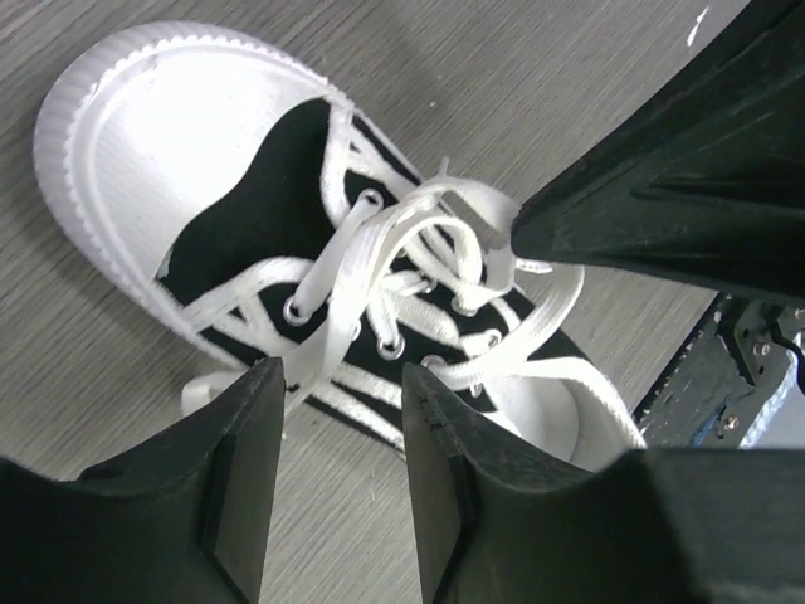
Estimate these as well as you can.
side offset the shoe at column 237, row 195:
Left: 29 mm.
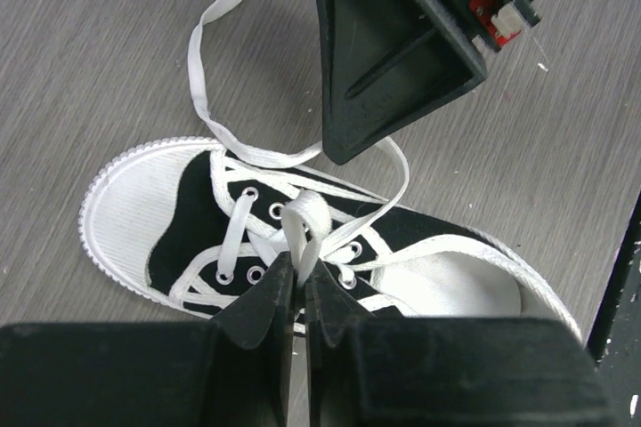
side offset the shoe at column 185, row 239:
Left: 55 mm.
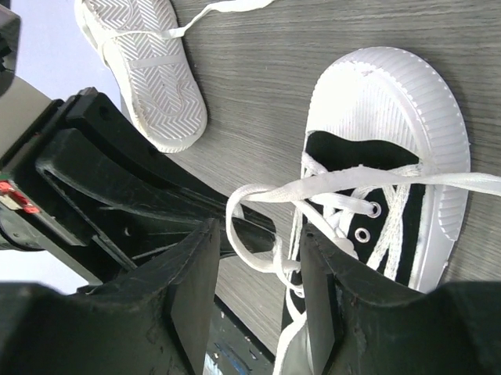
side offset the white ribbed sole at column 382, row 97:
Right: 61 mm.
